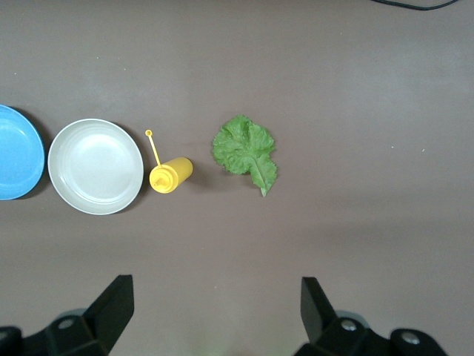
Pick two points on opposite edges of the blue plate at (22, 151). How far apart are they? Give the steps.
Real size ~ 16.4 cm
Opposite edges: (22, 116), (22, 195)
Apparent size = 195 - 116 = 79 px
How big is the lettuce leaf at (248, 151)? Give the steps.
Real size ~ 14.0 cm
Opposite edges: (219, 131), (276, 170)
Apparent size = sqrt((276 - 219)**2 + (170 - 131)**2) = 69 px
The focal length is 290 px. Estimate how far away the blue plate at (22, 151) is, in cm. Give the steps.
Distance = focal length * real size / apparent size = 290 * 16.4 / 79 = 60.2 cm
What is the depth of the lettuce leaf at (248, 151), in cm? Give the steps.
Distance = focal length * real size / apparent size = 290 * 14.0 / 69 = 58.8 cm
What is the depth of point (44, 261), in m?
0.647
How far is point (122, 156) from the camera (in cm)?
59.7
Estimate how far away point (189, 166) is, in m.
0.581
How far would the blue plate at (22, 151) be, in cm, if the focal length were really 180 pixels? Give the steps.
Distance = focal length * real size / apparent size = 180 * 16.4 / 79 = 37.4 cm
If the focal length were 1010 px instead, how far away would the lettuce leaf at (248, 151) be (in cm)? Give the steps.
Distance = focal length * real size / apparent size = 1010 * 14.0 / 69 = 204.9 cm
